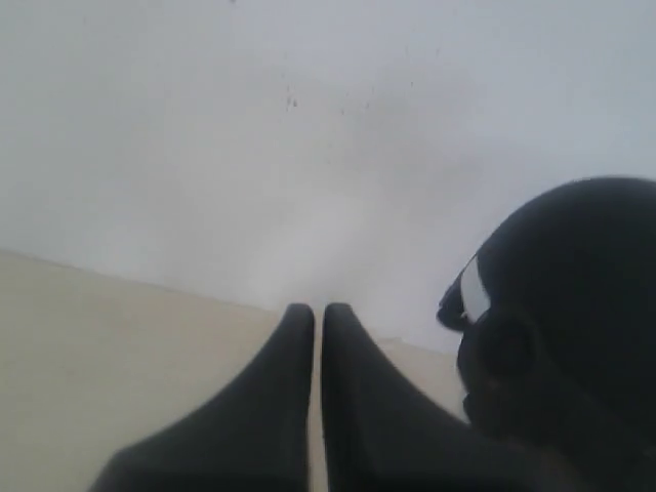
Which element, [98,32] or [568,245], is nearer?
[568,245]

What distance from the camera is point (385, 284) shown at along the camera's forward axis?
0.764m

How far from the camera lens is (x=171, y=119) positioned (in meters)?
0.627

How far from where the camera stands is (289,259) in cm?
73.1

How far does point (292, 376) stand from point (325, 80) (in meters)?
0.581

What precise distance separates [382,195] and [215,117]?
245mm

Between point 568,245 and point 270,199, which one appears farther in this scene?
point 270,199

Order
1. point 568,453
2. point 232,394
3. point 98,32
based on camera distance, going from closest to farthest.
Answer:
point 232,394, point 568,453, point 98,32

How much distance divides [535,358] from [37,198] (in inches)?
24.71

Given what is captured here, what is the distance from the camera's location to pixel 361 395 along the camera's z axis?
0.243ft

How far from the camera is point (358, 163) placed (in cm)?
67.4

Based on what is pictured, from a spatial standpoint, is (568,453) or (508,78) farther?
(508,78)

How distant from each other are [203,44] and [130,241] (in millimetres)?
284

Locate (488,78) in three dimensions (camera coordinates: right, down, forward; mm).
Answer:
(204, -182, 638)

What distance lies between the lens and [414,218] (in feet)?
2.350

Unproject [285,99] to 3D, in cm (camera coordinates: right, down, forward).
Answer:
(-5.1, -15.4, 63.1)

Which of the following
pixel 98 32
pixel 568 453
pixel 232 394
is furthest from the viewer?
pixel 98 32

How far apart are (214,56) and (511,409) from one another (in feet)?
1.640

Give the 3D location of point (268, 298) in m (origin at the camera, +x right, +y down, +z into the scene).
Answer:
(-0.088, 0.114, 0.760)

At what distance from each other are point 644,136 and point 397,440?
76.9cm

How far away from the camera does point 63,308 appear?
63.9 cm

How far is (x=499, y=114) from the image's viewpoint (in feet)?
2.163

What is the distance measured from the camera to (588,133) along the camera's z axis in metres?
0.680
